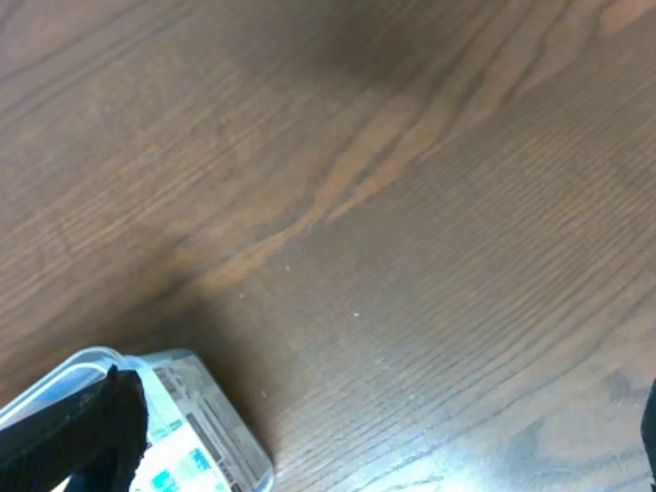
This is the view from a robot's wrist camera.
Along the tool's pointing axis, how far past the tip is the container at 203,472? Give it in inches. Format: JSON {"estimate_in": 4.8}
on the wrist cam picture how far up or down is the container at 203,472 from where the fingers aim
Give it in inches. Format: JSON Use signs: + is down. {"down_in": 6.5}
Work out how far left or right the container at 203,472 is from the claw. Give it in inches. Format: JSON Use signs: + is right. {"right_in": -4.1}
